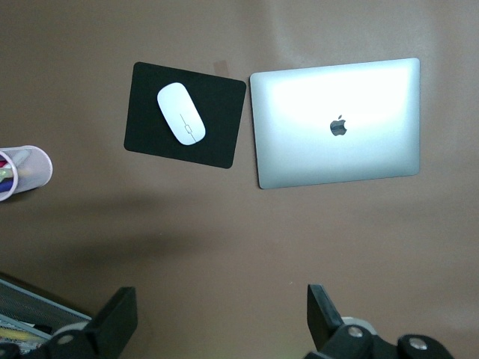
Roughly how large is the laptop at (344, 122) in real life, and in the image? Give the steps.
True size: about 30.2 cm
Endpoints: (254, 131), (419, 116)
Apparent size = sqrt((419 - 254)^2 + (131 - 116)^2) = 166 px
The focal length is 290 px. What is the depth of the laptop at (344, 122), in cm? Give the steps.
Depth = focal length * true size / apparent size = 290 * 30.2 / 166 = 52.8 cm
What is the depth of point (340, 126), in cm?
52.9
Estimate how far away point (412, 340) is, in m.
0.097
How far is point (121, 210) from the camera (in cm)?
56.5
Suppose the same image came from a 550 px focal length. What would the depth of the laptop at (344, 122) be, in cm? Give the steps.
Depth = focal length * true size / apparent size = 550 * 30.2 / 166 = 100.1 cm
